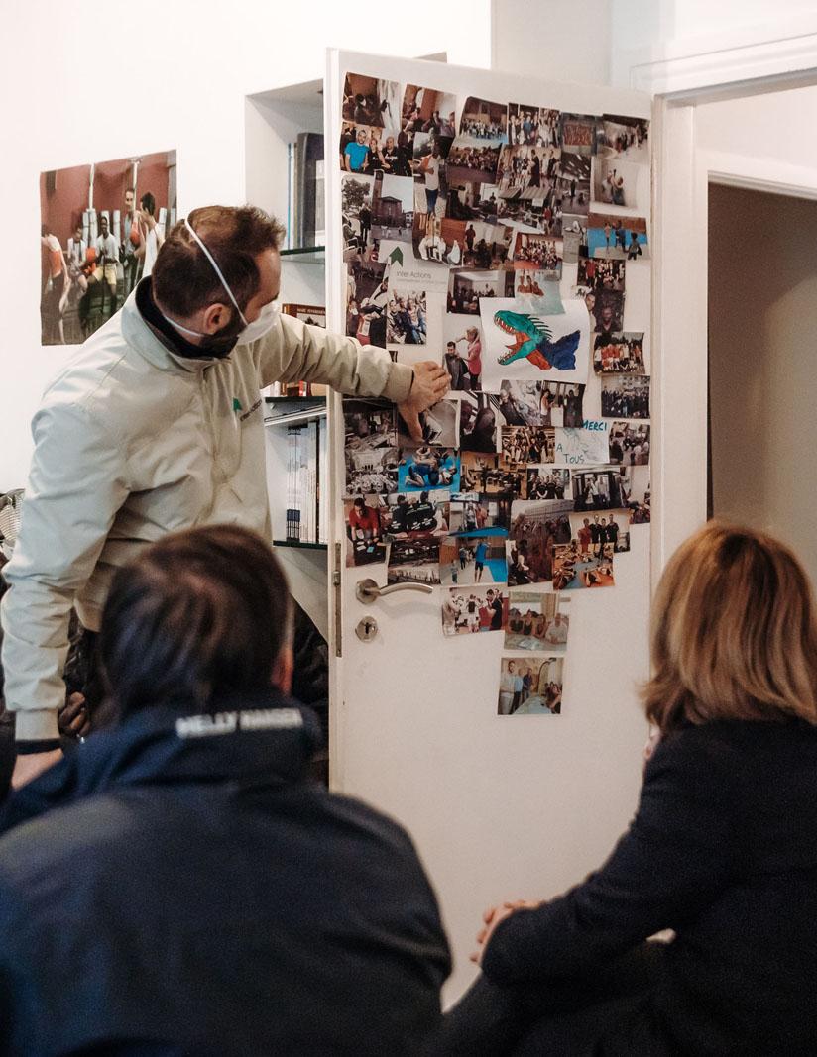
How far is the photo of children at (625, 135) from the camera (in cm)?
272.5
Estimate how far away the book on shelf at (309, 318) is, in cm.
297.7
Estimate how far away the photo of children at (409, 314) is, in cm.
251.0
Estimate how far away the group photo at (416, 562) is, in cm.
253.9
